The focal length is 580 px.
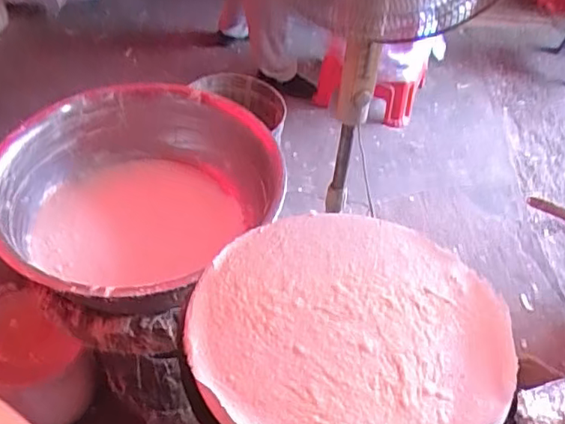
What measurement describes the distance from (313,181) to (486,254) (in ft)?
2.414

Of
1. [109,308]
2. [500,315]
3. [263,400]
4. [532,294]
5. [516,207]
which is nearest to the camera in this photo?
[263,400]

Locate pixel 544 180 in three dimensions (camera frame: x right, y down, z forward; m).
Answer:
(1.168, -0.138, 2.592)

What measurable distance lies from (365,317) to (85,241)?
26.92 inches

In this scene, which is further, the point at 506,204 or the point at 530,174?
the point at 530,174

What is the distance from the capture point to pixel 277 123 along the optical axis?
170.7 cm

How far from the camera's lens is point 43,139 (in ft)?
3.710

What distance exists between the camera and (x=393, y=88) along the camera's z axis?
2700mm

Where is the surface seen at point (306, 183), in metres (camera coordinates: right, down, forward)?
(0.098, -0.113, 2.343)

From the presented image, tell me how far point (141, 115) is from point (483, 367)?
0.846m

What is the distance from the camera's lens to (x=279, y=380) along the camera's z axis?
2.058ft

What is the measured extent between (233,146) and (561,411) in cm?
82.2

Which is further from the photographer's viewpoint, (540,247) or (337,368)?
(540,247)

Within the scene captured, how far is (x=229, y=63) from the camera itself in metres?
2.625

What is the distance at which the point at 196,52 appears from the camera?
2.775 metres

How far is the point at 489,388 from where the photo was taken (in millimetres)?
637

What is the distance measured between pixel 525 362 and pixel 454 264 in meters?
0.998

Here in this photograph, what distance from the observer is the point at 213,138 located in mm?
1224

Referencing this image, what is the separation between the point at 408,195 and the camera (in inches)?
96.95

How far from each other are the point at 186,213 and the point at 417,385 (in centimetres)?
70.7

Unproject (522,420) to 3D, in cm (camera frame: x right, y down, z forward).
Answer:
(43.8, 38.0, 104.4)

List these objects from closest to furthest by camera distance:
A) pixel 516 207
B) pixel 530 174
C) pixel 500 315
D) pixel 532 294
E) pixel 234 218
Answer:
pixel 500 315 < pixel 234 218 < pixel 532 294 < pixel 516 207 < pixel 530 174

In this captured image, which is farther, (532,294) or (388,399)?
(532,294)
